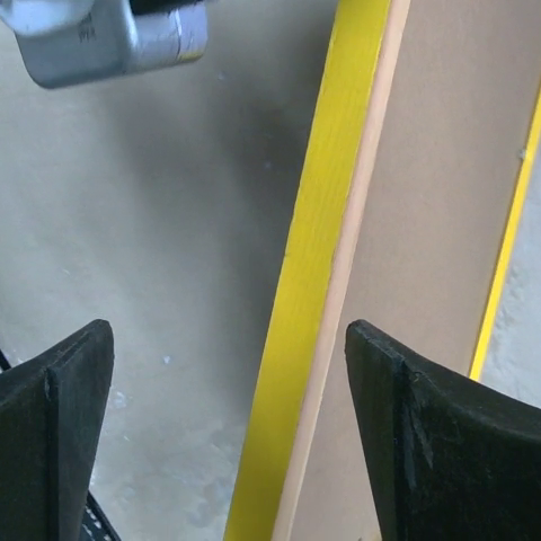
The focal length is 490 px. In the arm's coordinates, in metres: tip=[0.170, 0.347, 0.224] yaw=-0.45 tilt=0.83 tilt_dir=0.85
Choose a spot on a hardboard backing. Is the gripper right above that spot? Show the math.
Hardboard backing: at (442, 233)
Spot straight below the gripper: (149, 270)
Error right in the image ≈ 0.143 m
Error up in the image ≈ 0.027 m
Image right, in the arm's axes = (cos(yaw), sin(yaw)) = (cos(-0.45), sin(-0.45)) = (0.900, -0.435)
Image up, in the arm's axes = (-sin(yaw), cos(yaw)) = (0.435, 0.900)
Move = error right × image right + error up × image up = 0.143 × (0.900, -0.435) + 0.027 × (0.435, 0.900) = (0.140, -0.038) m
Target = tip + move = (0.170, 0.347) + (0.140, -0.038) = (0.310, 0.309) m
Length of the move = √(0.140² + (-0.038)²) = 0.145 m
Lined up (within 0.02 m)? 0.145 ≥ 0.02, so no
